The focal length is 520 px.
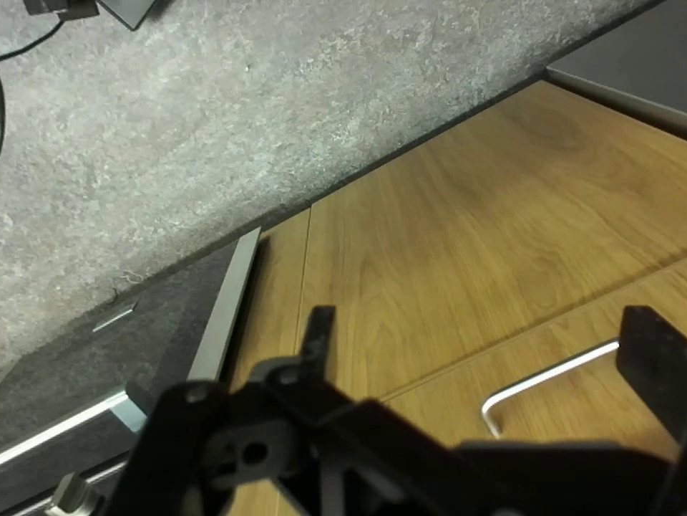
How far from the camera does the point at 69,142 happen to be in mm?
1031

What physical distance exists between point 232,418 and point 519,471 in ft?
0.191

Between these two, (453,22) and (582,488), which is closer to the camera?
(582,488)

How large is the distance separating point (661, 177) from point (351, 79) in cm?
63.7

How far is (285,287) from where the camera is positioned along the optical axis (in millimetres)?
731

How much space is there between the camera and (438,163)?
79.1 centimetres

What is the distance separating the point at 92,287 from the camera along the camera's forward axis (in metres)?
1.178

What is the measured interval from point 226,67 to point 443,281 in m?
0.662

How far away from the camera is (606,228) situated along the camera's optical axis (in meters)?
0.435

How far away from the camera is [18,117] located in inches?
39.61

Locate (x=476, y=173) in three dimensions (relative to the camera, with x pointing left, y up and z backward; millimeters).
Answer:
(-173, 110, -677)

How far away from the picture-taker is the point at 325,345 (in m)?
0.131

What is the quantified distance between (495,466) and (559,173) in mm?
521

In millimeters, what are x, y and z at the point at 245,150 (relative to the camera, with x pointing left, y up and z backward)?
(190, 209, -1039)

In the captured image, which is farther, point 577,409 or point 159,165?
point 159,165

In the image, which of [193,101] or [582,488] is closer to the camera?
[582,488]

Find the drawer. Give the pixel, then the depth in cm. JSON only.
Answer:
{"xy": [577, 404], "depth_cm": 31.6}

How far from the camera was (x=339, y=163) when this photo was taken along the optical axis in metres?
1.046
